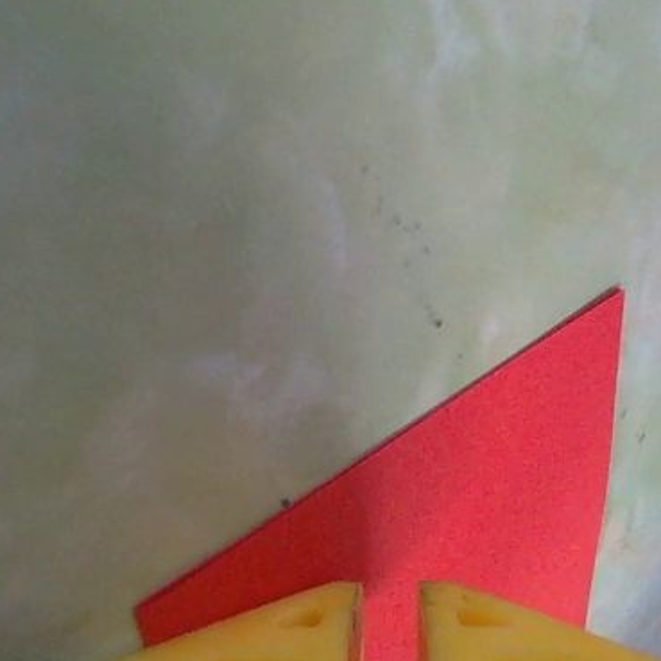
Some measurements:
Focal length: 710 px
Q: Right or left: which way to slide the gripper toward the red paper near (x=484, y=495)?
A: right
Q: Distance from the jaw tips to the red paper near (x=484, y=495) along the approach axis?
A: about 1.9 centimetres
